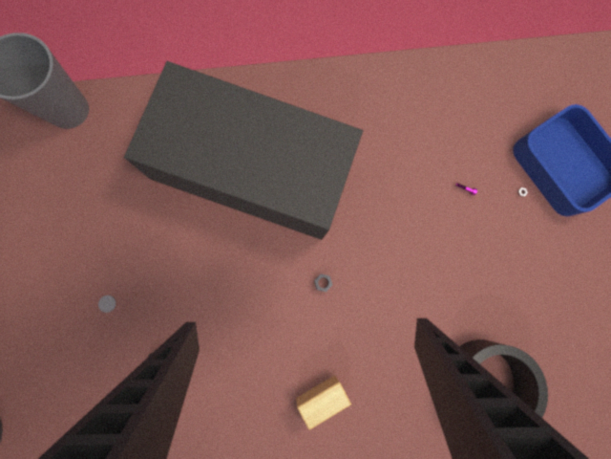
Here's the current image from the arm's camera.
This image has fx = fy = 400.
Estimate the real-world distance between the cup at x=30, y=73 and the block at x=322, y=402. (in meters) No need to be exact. 0.49 m
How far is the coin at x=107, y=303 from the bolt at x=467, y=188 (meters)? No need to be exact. 0.46 m
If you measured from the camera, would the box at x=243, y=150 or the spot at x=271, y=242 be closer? The box at x=243, y=150
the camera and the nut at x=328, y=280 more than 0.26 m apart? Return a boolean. True
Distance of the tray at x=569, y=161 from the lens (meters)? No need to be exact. 0.52 m
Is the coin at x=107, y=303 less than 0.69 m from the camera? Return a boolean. True
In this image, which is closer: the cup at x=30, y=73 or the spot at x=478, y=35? The cup at x=30, y=73
